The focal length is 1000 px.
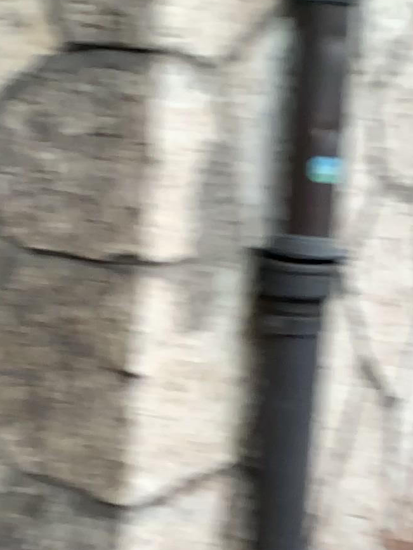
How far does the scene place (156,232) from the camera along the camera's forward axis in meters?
1.49

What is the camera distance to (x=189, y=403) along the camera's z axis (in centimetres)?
158

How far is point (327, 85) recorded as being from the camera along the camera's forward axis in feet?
5.37

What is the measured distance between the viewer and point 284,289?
1749 millimetres

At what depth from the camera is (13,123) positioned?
1612mm

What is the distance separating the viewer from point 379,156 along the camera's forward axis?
1961 millimetres

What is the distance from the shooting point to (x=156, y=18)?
1440 millimetres

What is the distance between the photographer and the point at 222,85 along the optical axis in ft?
4.86

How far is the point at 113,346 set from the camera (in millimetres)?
1553
